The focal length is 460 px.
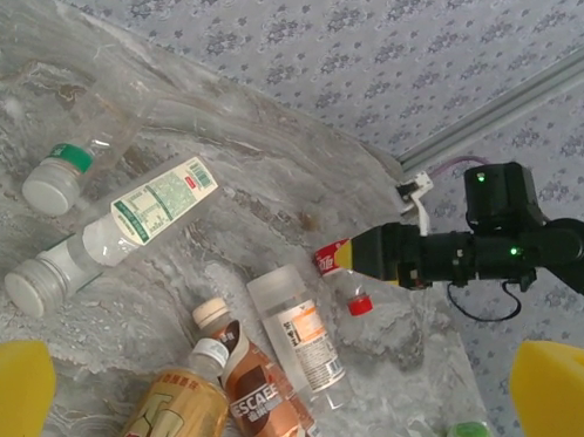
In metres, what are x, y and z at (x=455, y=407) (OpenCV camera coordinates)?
(0.247, 0.285, 0.718)

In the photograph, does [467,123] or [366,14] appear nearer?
[366,14]

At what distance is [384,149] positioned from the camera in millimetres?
977

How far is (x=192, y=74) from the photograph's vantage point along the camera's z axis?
1.988ft

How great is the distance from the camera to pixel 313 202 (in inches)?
26.90

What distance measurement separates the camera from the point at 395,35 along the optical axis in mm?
682

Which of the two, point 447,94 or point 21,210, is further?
point 447,94

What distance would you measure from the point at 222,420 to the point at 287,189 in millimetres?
357

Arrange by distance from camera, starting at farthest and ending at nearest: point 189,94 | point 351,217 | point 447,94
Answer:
point 447,94 > point 351,217 > point 189,94

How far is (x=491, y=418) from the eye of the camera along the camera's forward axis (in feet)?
2.732

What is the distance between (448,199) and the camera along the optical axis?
38.02 inches

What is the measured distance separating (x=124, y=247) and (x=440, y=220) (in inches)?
29.64

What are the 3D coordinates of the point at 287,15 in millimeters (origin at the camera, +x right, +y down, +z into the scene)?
(-6, -274, 607)

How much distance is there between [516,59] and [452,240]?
45.8 cm

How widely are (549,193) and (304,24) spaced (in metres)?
0.537

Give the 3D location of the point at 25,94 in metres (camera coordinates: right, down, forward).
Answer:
(-0.250, -0.116, 0.414)

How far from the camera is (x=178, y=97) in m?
0.565

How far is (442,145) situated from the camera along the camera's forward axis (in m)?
0.967

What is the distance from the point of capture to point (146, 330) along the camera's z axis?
0.406 m

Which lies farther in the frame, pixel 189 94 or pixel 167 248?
pixel 189 94

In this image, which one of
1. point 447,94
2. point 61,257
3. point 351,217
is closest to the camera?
point 61,257

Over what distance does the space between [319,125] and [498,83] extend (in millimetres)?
350
